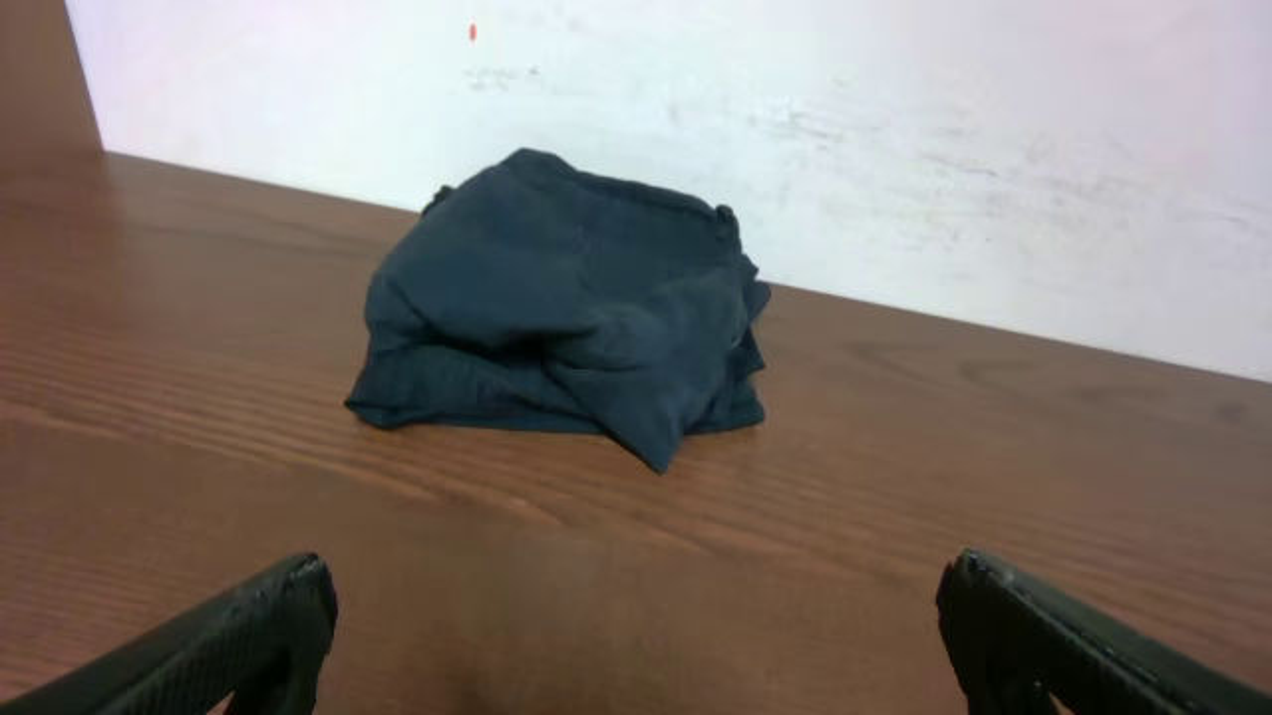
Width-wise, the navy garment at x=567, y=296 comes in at 8.7 in.
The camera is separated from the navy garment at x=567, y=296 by 14.2 in.
